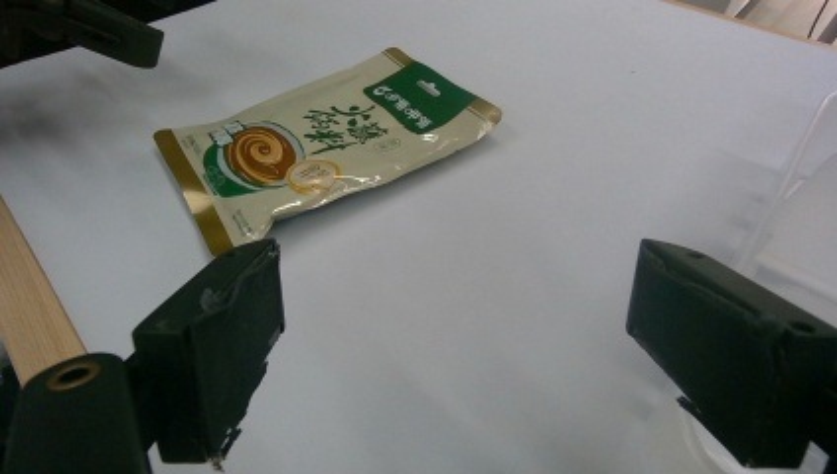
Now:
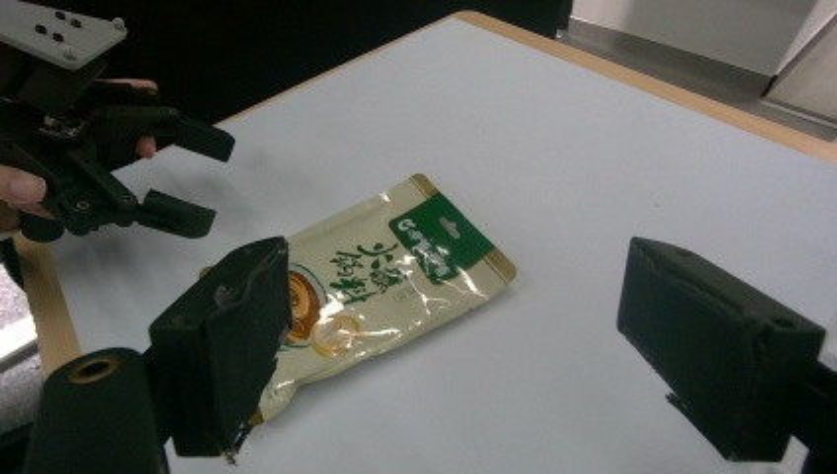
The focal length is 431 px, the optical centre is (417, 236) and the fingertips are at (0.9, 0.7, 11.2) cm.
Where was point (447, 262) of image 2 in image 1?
[427, 116]
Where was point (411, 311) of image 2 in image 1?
[394, 157]
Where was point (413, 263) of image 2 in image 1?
[392, 120]
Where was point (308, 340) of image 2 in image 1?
[284, 181]
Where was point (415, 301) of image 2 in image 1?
[397, 150]
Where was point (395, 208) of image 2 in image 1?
[369, 78]
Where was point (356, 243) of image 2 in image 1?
[330, 105]
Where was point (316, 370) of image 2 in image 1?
[294, 207]
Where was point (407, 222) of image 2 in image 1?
[383, 88]
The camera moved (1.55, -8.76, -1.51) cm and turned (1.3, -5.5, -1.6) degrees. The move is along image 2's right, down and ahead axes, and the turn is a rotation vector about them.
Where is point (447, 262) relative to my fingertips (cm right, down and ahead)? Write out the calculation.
In image 1: (427, 116)
Lens distortion: small
Corrected for the turn = (427, 116) rotated by (-1.3, 5.5, 1.6) degrees = (472, 127)
Shift in y = 127 - 262 = -135 px
Pixels from centre = 127 - 236 = -109 px
Depth = (focal length · move down - pixels from centre · move ahead) / shift = (431 · (-8.76) - (-109) · (-1.51)) / (-135) = (-3775.56 - 164.59) / (-135) = -3940.15 / (-135) = 29.2 cm
Right of the camera = (x - centre x) · depth / focal length = (447 - 417) · 29.2 / 431 = 2.0 cm
Down from the camera = (y - centre y) · depth / focal length = (262 - 236) · 29.2 / 431 = 1.8 cm
From the fingertips = (right, down, depth) - fingertips = (2.0, 1.8, 29.2) - (0.9, 0.7, 11.2) = (1.1, 1.1, 18.0) cm
Between the fingers? no
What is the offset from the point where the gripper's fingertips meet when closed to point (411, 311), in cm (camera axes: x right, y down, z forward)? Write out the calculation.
In image 1: (394, 157)
Lens distortion: small
Corrected for the turn = (394, 157) rotated by (-1.3, 5.5, 1.6) degrees = (437, 167)
Shift in y = 167 - 311 = -144 px
Pixels from centre = 167 - 236 = -69 px
Depth = (focal length · move down - pixels from centre · move ahead) / shift = (431 · (-8.76) - (-69) · (-1.51)) / (-144) = (-3775.56 - 104.19) / (-144) = -3879.75 / (-144) = 26.9 cm
Right of the camera = (x - centre x) · depth / focal length = (411 - 417) · 26.9 / 431 = -0.4 cm
Down from the camera = (y - centre y) · depth / focal length = (311 - 236) · 26.9 / 431 = 4.7 cm
From the fingertips = (right, down, depth) - fingertips = (-0.4, 4.7, 26.9) - (0.9, 0.7, 11.2) = (-1.3, 4.0, 15.7) cm
Between the fingers? no
